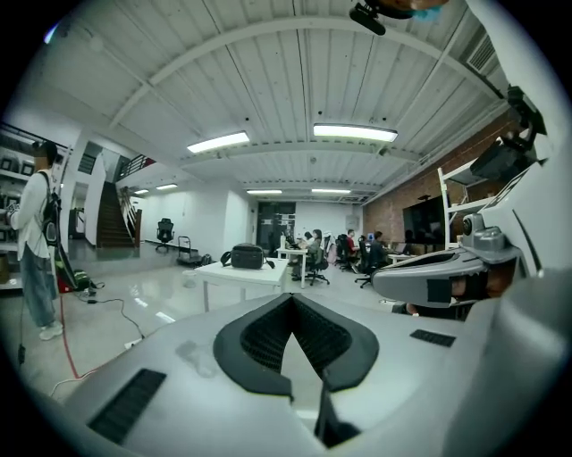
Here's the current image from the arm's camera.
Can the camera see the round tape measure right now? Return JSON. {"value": false}
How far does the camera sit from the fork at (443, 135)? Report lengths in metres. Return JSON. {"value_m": null}
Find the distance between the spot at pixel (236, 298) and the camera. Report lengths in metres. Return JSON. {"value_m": 1.93}
